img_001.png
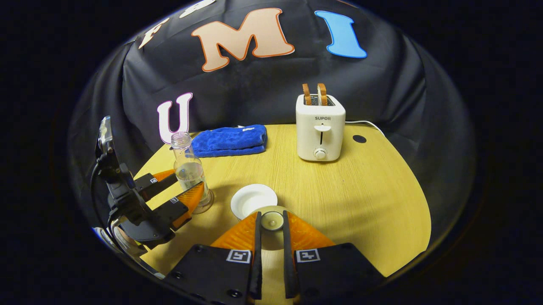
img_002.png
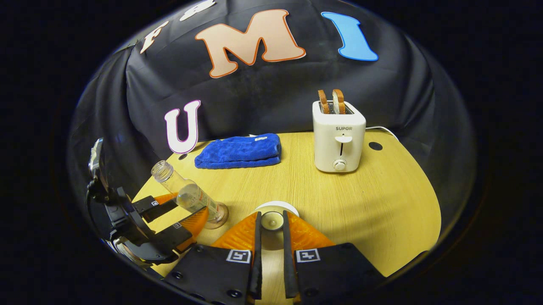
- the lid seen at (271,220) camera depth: 13.0 cm
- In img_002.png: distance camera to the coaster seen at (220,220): 27.3 cm
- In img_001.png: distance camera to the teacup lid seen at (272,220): 13.0 cm
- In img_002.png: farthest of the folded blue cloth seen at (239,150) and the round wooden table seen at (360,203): the folded blue cloth
